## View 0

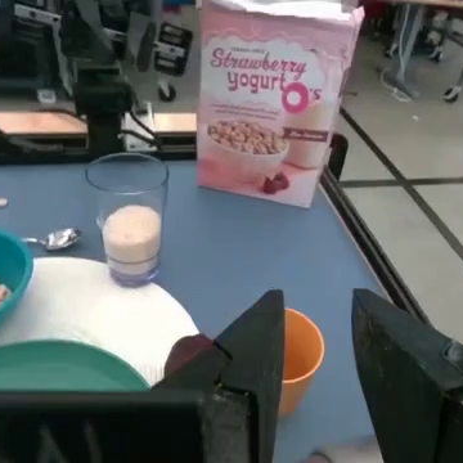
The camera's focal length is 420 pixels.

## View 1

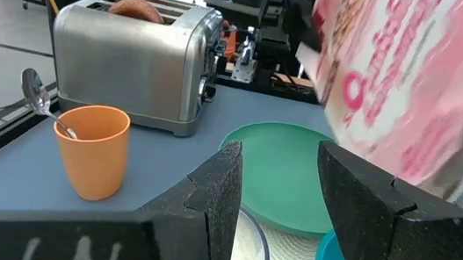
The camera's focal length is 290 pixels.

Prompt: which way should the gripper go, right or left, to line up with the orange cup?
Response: left

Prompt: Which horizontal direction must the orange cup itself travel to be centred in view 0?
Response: left

